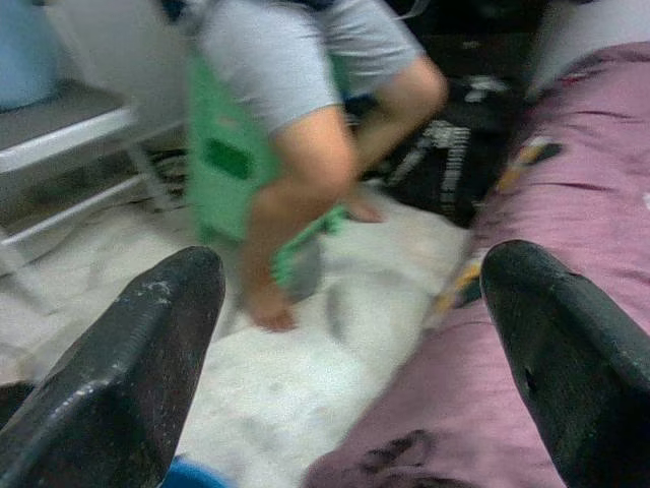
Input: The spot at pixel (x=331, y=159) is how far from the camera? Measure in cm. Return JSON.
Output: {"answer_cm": 65.8}
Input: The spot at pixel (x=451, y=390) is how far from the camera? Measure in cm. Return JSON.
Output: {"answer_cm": 44.1}
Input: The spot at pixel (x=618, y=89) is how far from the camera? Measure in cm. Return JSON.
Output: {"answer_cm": 95.9}
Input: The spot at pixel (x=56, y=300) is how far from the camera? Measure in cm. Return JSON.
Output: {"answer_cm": 97.9}
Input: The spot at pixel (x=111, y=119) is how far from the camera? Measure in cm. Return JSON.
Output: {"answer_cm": 89.3}
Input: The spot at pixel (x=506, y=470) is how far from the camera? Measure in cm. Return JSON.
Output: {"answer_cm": 35.9}
